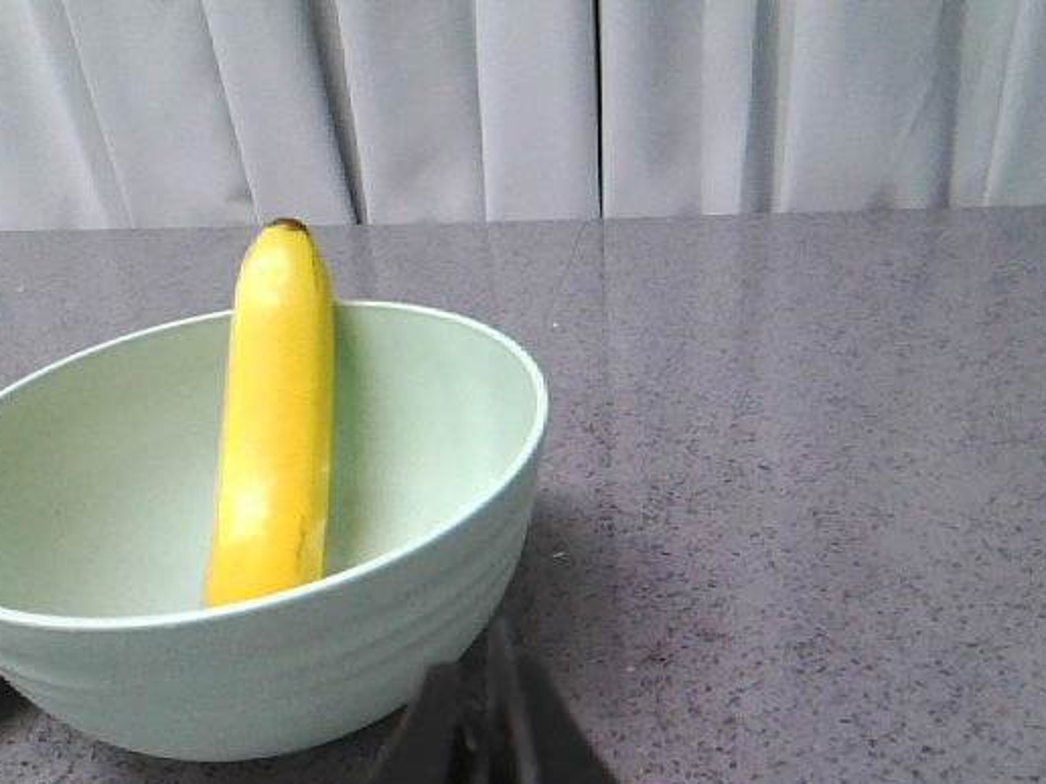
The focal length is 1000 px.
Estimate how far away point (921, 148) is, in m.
0.698
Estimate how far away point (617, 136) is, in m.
0.739
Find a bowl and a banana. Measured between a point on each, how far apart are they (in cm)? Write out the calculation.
Bowl: pixel (55, 515), depth ~ 36.6 cm
Banana: pixel (276, 430), depth ~ 35.1 cm
Gap in the image plane ~ 8.8 cm
Depth gap = 36.6 - 35.1 = 1.5 cm
Straight-line distance = sqrt(gap in the image plane**2 + depth gap**2) = sqrt(8.8**2 + 1.5**2) = 8.9 cm
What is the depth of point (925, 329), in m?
0.552
